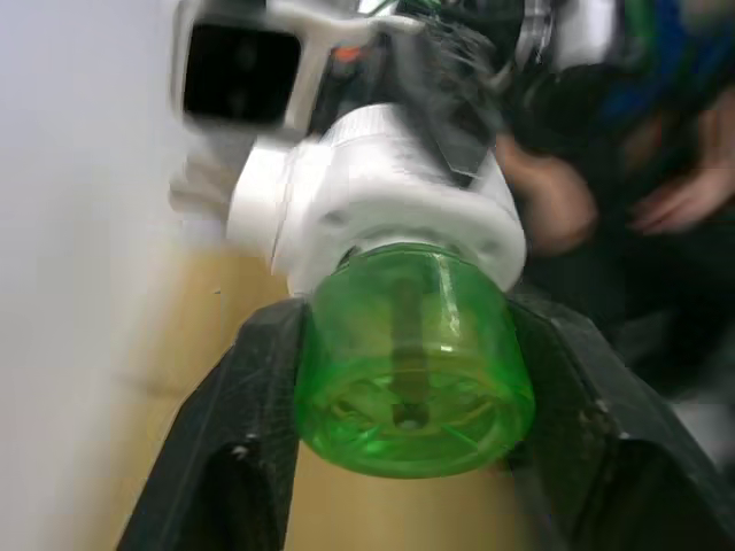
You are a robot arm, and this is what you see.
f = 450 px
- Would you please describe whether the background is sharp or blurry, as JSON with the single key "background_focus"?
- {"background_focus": "blurry"}
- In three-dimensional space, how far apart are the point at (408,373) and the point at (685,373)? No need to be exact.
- ~983 millimetres
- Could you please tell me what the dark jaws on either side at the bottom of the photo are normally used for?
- They are normally used for gripping and holding objects.
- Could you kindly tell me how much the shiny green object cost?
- I can't tell its price from the photo.
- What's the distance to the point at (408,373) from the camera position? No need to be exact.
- ~75 millimetres
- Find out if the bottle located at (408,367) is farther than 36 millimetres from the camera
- yep
